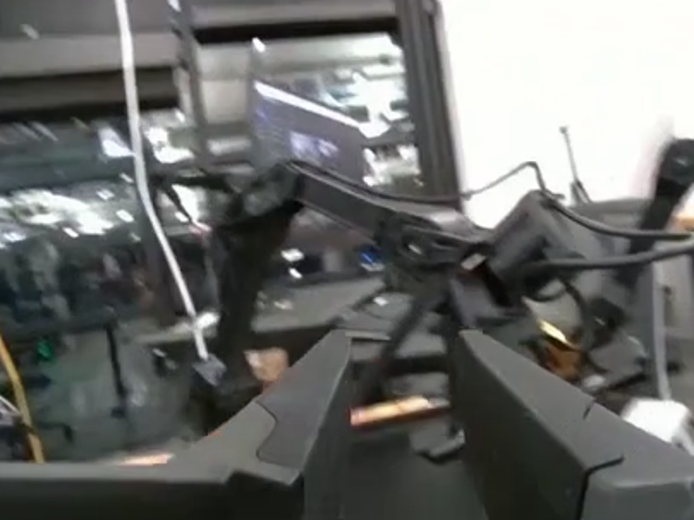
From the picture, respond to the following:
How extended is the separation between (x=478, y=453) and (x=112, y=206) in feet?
11.628

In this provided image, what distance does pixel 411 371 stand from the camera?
1.113 meters

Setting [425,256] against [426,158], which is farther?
[426,158]

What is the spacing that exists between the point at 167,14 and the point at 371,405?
7.917ft

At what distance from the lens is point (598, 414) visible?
7.1cm

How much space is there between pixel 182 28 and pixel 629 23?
2091 millimetres

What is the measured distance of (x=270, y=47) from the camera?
9.403 feet

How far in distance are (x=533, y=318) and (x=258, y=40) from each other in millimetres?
2719

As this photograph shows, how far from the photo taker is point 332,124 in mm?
1417

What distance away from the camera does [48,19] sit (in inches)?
104.82

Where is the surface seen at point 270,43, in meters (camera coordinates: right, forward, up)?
(-0.394, 2.853, 1.115)

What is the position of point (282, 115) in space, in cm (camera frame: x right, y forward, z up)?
(-14.3, 123.3, 32.0)

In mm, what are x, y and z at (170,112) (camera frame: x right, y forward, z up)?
(-907, 2856, 761)

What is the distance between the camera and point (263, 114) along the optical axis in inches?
46.18

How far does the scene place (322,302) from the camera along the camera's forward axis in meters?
1.398

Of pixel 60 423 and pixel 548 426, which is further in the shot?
pixel 60 423

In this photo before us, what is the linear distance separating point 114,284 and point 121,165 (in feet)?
2.430

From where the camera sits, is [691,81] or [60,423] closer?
[691,81]

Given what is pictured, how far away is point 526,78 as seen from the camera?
2.628 meters

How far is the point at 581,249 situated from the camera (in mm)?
421

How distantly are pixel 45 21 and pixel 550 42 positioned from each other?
241.8 centimetres

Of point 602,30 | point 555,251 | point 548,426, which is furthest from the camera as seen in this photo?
point 602,30

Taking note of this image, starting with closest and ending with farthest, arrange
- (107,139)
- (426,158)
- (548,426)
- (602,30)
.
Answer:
(548,426), (426,158), (602,30), (107,139)
